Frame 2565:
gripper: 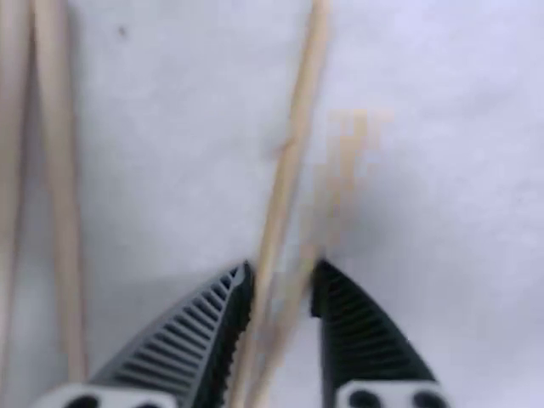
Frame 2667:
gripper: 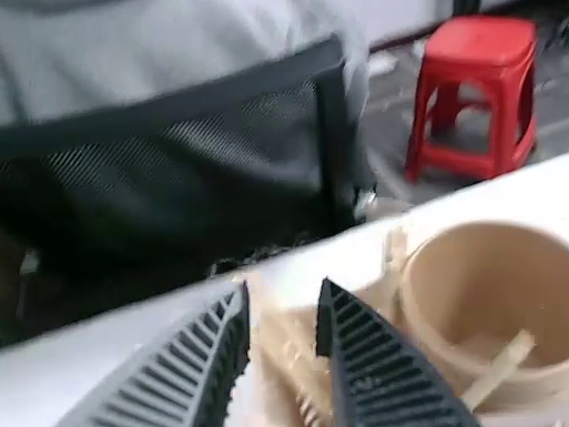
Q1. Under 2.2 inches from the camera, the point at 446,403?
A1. No.

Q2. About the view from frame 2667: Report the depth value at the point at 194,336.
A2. 4.1 inches.

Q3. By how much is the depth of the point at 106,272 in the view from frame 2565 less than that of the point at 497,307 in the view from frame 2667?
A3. 3.9 inches.

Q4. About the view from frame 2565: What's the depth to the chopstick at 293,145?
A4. 4.7 inches.

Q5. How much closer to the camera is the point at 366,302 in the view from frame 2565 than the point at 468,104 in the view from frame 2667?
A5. 60.9 inches.

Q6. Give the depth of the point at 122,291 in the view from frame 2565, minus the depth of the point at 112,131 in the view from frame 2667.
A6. -11.5 inches.

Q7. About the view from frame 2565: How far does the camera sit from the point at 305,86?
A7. 4.4 inches.

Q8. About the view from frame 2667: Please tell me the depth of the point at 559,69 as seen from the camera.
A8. 76.5 inches.

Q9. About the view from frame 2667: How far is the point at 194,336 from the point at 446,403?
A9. 1.9 inches.

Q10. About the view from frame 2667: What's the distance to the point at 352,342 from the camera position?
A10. 4.1 inches.

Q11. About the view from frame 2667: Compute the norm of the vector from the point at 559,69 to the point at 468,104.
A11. 21.1 inches.

